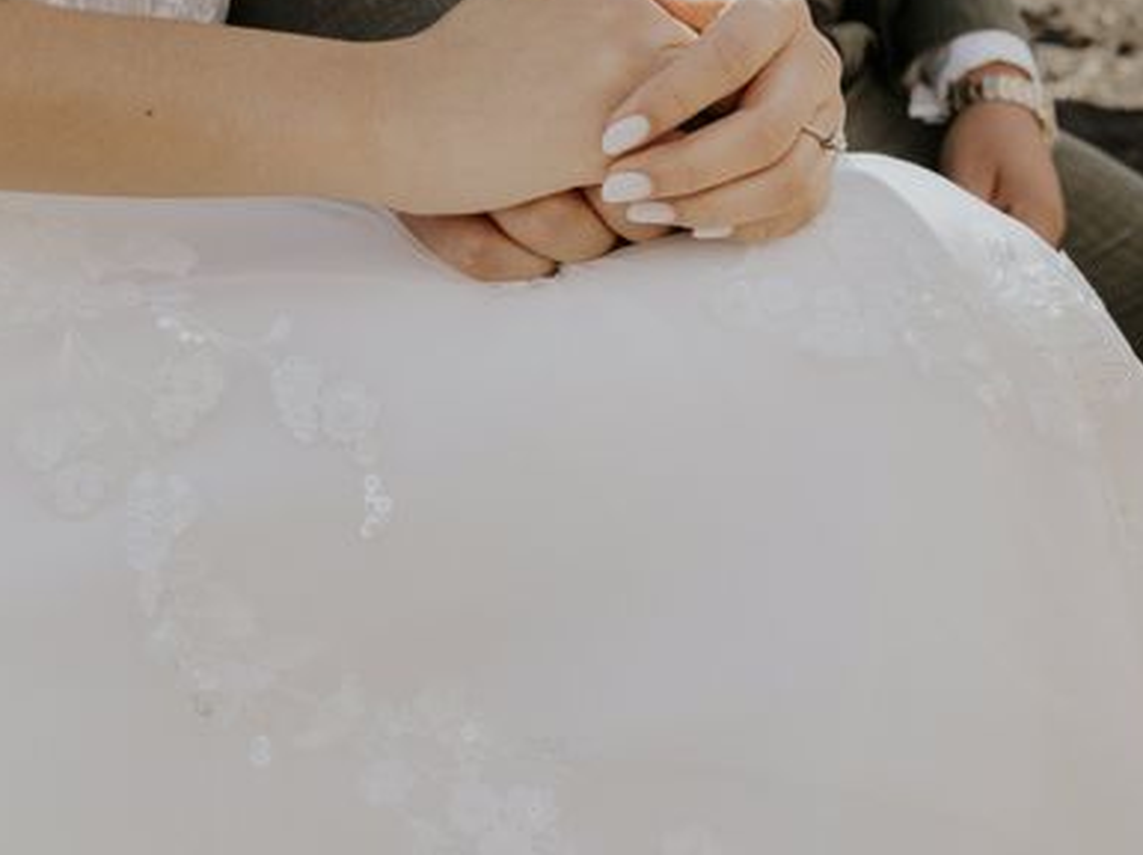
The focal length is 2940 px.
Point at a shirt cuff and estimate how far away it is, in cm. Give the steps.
Pixel: (957, 66)
Edge pixels: (906, 105), (1022, 40)
Size in the image = √((1022 − 906)² + (105 − 40)²) = 133 px
Real size ≈ 7.5 cm
Depth = focal length × real size / size in the image = 2940 × 7.5 / 133 = 165.8 cm
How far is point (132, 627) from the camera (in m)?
1.048
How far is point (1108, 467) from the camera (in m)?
1.118
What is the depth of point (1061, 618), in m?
1.084
